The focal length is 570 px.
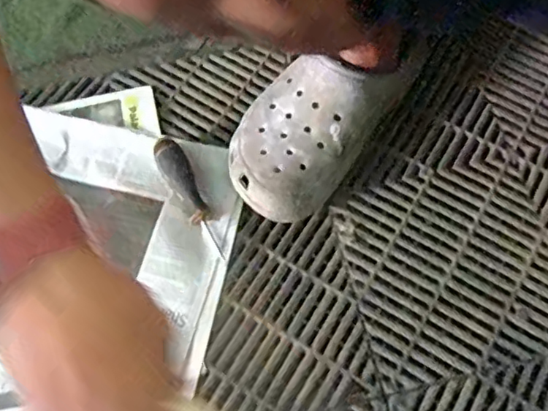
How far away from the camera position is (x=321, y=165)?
21.80 inches

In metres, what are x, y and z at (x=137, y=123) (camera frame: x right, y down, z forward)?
(-0.148, -0.089, 0.619)

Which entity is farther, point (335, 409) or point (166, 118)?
point (166, 118)

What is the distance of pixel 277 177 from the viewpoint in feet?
1.764

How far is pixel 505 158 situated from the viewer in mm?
600

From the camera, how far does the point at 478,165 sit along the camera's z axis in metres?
0.600

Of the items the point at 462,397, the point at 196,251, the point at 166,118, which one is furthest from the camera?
the point at 166,118

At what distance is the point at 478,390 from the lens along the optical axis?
0.511 meters

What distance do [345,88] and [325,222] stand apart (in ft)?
0.443

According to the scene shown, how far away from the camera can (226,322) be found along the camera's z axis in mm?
541

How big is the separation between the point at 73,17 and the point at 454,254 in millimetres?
529

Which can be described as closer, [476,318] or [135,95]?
[476,318]

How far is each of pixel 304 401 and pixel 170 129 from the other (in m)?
0.313

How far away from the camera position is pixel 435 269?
1.824ft

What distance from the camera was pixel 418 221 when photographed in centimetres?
57.9

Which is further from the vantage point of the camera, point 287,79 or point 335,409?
point 287,79

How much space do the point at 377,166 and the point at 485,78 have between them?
167mm

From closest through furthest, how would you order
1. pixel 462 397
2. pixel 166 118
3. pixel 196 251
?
pixel 462 397
pixel 196 251
pixel 166 118

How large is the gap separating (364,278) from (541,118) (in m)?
0.268

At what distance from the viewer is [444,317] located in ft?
1.757

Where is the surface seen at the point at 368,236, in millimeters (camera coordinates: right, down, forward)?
(95, 31, 574)

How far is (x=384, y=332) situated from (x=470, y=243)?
0.125 meters

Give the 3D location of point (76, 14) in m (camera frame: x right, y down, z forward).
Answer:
(-0.245, -0.236, 0.707)
